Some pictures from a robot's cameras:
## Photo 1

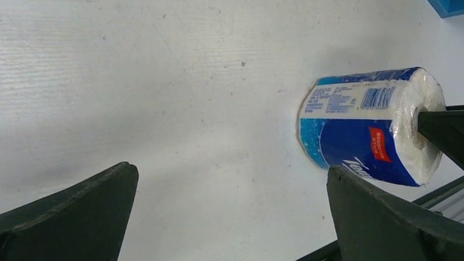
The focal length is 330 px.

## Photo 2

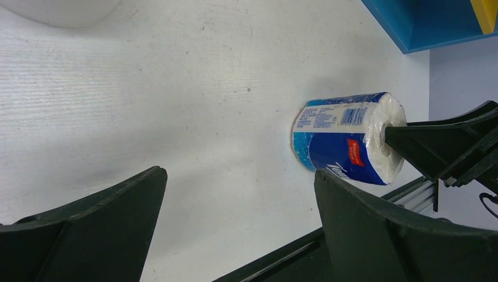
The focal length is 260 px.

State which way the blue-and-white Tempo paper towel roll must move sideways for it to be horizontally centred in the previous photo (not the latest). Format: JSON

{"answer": "left"}

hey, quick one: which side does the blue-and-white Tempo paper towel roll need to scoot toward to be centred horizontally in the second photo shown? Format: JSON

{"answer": "left"}

